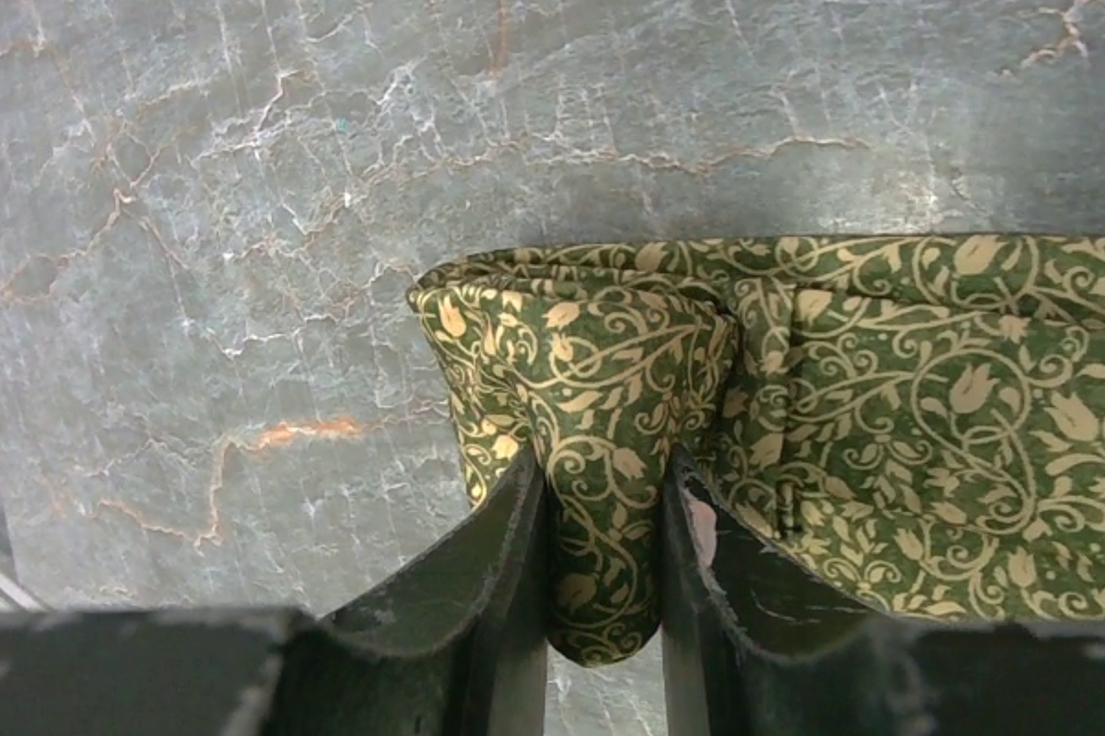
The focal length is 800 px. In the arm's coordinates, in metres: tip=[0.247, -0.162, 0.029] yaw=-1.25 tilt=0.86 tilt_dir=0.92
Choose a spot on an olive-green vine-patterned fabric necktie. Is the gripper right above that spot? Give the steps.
Olive-green vine-patterned fabric necktie: pixel (1028, 426)
Spot straight below the gripper: (662, 436)
Error right in the picture ≈ 0.070 m
Error up in the picture ≈ 0.016 m
Picture right, in the arm's axes = (cos(yaw), sin(yaw)) = (cos(-1.25), sin(-1.25)) = (0.315, -0.949)
Picture up, in the arm's axes = (-sin(yaw), cos(yaw)) = (0.949, 0.315)
Move = error right · picture right + error up · picture up = 0.070 · (0.315, -0.949) + 0.016 · (0.949, 0.315) = (0.037, -0.061) m
Goal = tip + move = (0.247, -0.162) + (0.037, -0.061) = (0.284, -0.223) m
Distance to move = √(0.037² + (-0.061)²) = 0.071 m
Lined up (within 0.02 m)? 0.071 ≥ 0.02, so no
